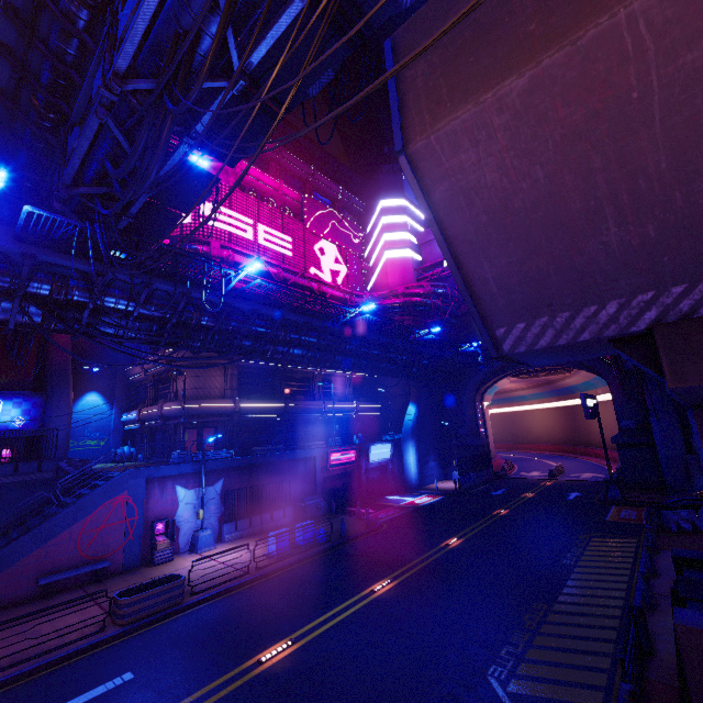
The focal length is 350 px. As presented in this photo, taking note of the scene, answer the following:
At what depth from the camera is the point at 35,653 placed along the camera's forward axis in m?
10.6

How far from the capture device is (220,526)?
21.0m

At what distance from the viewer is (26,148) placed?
13.9 meters

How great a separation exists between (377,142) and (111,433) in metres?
56.1

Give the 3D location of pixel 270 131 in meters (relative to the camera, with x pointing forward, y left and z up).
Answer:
(4.76, 1.09, 2.98)

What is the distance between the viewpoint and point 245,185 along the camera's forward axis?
35281mm

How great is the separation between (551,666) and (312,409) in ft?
90.3

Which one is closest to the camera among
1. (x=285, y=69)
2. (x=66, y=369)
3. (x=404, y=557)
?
(x=285, y=69)

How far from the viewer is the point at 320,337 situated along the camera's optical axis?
70.0ft

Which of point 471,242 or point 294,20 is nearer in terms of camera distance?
point 471,242

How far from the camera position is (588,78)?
4891 millimetres

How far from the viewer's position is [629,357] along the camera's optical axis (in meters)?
7.14

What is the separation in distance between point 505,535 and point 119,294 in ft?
72.2

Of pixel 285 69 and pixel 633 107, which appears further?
pixel 285 69

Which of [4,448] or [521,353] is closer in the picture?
[521,353]

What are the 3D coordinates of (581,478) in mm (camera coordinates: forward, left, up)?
(34750, -22750, -12543)

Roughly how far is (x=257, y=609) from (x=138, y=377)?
27459mm

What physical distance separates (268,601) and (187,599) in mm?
3167

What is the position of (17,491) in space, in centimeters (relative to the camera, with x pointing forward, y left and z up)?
(1922, 1829, -766)

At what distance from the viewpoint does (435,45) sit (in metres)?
6.27

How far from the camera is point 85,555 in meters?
15.9

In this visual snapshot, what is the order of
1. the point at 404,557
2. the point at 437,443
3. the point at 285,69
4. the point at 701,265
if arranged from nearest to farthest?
the point at 701,265 < the point at 285,69 < the point at 404,557 < the point at 437,443

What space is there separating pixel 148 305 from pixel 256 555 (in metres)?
13.2
